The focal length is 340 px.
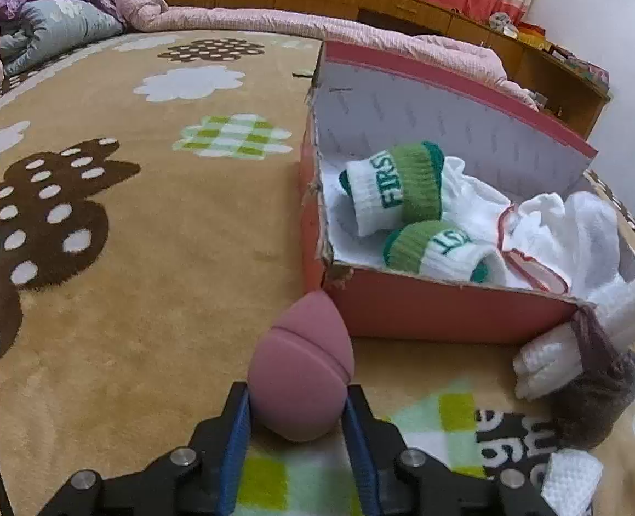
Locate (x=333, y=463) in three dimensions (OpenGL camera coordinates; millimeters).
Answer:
(8, -78, -112)

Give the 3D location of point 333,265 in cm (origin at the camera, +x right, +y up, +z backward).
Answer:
(0.5, -0.2, -11.5)

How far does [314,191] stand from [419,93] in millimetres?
141

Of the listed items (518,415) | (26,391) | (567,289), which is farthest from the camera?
(567,289)

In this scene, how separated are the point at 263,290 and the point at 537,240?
0.639 ft

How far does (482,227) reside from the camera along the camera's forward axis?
19.6cm

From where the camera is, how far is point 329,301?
11.8 cm

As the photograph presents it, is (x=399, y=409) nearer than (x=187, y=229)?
Yes

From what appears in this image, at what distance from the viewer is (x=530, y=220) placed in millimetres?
216

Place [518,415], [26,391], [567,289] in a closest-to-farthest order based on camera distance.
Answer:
[26,391]
[518,415]
[567,289]

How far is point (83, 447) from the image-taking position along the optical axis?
9.2 centimetres

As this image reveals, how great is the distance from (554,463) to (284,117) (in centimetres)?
37.1

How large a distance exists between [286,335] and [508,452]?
0.130 m

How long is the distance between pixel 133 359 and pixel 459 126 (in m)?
0.272

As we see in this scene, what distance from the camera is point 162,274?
156 millimetres

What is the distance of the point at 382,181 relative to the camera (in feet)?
0.557

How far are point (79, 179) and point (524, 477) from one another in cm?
30.2

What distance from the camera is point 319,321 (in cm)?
11.1

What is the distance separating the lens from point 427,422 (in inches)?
5.23

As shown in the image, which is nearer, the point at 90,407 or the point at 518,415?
the point at 90,407

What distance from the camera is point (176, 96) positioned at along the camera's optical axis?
0.364 meters

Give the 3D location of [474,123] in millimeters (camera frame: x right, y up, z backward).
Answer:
(127, 113, -236)

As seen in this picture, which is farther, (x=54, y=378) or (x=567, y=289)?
(x=567, y=289)
